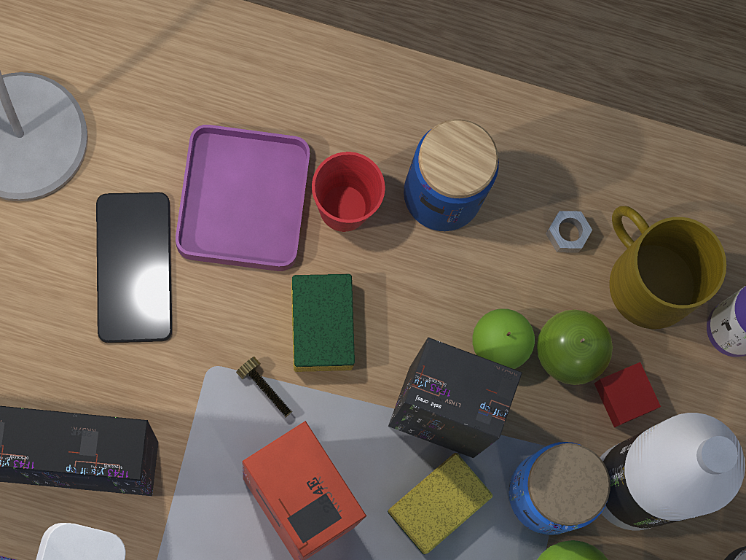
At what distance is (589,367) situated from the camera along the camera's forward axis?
162.8cm

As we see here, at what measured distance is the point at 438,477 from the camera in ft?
5.333

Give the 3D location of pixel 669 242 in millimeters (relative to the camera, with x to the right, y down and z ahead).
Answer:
(300, -38, 1693)

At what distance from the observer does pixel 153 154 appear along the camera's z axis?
1.701 metres

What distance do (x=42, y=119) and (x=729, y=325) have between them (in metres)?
0.711

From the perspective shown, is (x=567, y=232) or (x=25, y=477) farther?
(x=567, y=232)

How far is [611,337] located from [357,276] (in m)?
0.265

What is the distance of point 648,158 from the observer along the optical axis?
1738 millimetres

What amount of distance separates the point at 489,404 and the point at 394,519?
0.678ft

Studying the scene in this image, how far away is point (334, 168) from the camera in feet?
5.426

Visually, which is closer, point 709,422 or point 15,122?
point 709,422

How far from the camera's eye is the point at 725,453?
1.364 m

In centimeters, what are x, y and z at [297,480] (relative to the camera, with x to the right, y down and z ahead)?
(-6.6, 17.5, 145.8)

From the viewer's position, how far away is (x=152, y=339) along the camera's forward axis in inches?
65.15

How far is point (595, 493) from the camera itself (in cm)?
154.7

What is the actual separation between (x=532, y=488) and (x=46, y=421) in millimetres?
445

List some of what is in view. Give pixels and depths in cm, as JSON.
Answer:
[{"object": "phone", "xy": [133, 267], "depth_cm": 166.8}, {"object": "bolt", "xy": [262, 384], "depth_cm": 164.6}]

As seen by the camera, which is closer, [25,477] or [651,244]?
[25,477]
